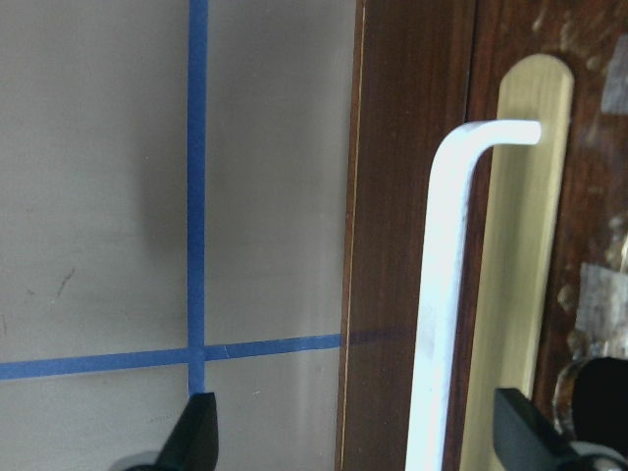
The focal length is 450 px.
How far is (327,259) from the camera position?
29.9 cm

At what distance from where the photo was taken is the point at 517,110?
0.153 m

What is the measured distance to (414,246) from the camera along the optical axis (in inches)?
8.85

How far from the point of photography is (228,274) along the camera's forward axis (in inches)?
10.96

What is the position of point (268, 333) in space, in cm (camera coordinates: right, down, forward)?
(-3.3, 6.4, 29.5)

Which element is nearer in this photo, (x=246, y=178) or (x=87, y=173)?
(x=87, y=173)

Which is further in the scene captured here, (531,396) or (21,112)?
(21,112)

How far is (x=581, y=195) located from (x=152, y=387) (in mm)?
251

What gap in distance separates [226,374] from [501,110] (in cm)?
22.4

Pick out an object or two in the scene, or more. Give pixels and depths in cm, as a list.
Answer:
- white bar handle [443, 293]: 14.9 cm

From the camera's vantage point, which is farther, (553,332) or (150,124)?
(150,124)

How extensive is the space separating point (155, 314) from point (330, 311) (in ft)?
0.366

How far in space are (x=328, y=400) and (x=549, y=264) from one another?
8.55 inches

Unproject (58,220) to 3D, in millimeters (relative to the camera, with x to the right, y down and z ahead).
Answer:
(-138, -8, 241)

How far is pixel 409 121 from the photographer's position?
221mm

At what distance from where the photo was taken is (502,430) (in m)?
0.139

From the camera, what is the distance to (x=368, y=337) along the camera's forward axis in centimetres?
27.6

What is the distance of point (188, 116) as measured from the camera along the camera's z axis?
0.253m
